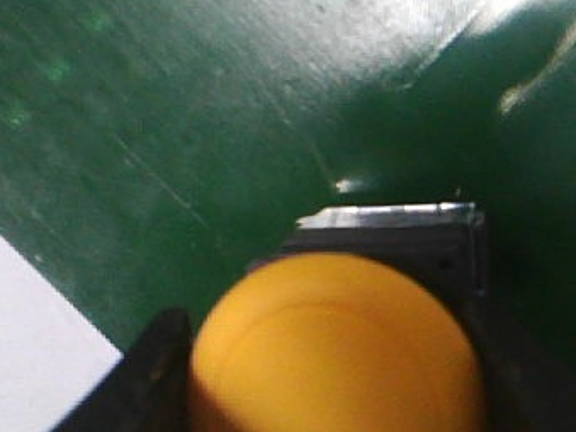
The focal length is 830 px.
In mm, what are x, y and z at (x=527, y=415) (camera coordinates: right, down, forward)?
(24, 20, 86)

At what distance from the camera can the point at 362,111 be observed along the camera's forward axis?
0.605 ft

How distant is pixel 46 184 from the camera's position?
0.662 ft

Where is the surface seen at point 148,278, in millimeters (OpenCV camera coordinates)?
(-33, 14, 201)

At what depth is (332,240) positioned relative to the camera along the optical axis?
12.7cm

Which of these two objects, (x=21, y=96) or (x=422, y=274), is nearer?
(x=422, y=274)

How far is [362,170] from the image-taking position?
0.187 m

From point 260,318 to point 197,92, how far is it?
0.334 ft

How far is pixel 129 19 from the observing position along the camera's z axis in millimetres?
191

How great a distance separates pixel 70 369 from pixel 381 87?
158mm

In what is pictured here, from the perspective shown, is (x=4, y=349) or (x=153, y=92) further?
(x=4, y=349)

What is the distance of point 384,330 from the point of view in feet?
0.319

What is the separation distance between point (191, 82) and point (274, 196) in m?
0.032

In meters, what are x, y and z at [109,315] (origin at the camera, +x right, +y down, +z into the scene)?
(-0.042, 0.023, 0.204)

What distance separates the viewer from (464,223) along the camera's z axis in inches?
5.05

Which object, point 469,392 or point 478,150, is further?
point 478,150

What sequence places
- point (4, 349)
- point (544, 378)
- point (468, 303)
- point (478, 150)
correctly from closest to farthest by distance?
point (544, 378)
point (468, 303)
point (478, 150)
point (4, 349)

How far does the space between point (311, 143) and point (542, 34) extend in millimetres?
55

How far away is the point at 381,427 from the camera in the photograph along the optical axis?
0.095 m

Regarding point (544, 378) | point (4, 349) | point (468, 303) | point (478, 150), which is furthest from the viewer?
point (4, 349)

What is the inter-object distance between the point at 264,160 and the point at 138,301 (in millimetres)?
46

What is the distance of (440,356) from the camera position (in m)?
0.098

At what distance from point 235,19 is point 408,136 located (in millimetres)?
47
